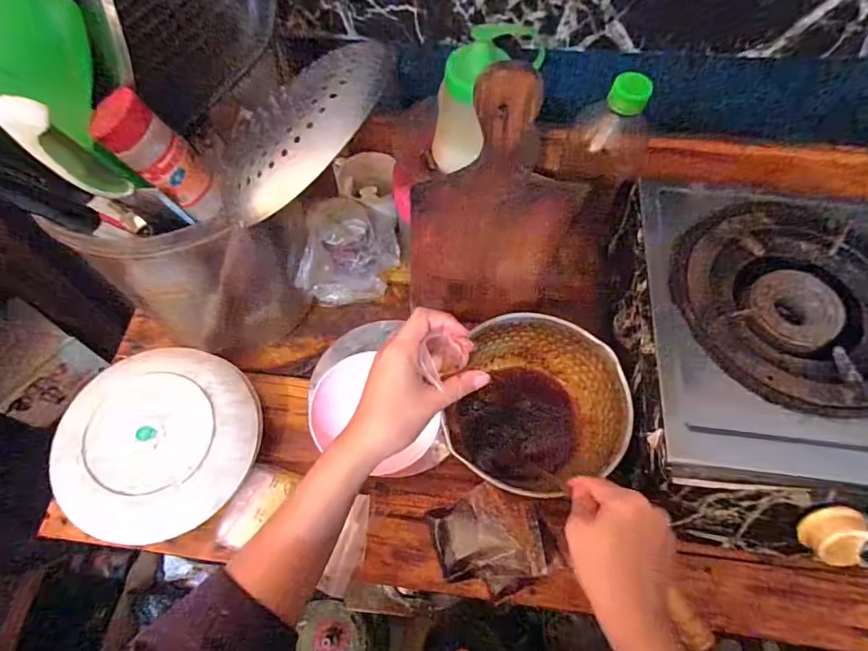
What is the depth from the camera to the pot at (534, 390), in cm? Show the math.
Edges: (443, 415), (633, 415)
Actual size parallel to the image plane ~ 20.0 cm
Apparent size = 633 - 443 = 190 px
Focal length ~ 470 px
Distance = focal length * actual size / apparent size = 470 * 20.0 / 190 = 49.5 cm
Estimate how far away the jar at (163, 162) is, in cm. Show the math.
Edges: (100, 101), (216, 214)
Actual size parallel to the image plane ~ 12.9 cm
Apparent size = sqrt((216 - 100)**2 + (214 - 101)**2) = 162 px
Distance = focal length * actual size / apparent size = 470 * 12.9 / 162 = 37.4 cm
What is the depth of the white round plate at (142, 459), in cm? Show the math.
Edges: (51, 446), (260, 446)
Actual size parallel to the image plane ~ 20.9 cm
Apparent size = 260 - 51 = 209 px
Distance = focal length * actual size / apparent size = 470 * 20.9 / 209 = 47.0 cm
